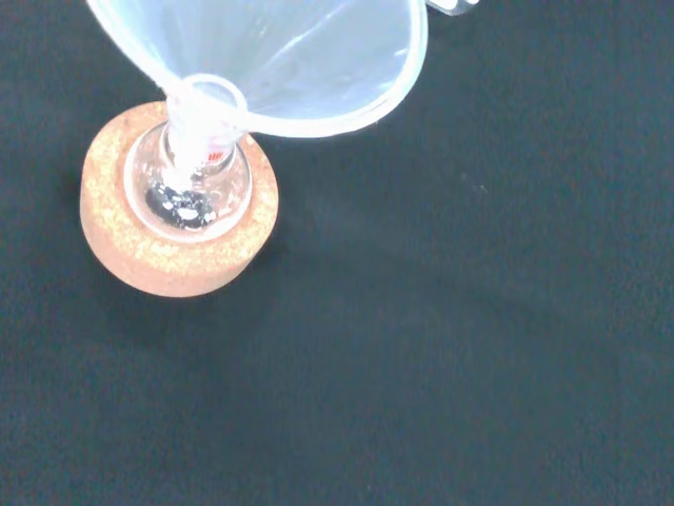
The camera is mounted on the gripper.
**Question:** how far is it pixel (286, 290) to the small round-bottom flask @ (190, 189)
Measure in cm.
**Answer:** 7.4

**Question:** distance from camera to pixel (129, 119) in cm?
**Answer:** 26.2

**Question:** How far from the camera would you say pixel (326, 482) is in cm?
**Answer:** 27.6

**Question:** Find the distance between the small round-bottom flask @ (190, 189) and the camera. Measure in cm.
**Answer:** 24.7

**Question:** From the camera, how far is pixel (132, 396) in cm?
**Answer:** 25.7

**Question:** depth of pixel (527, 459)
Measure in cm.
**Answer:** 31.8

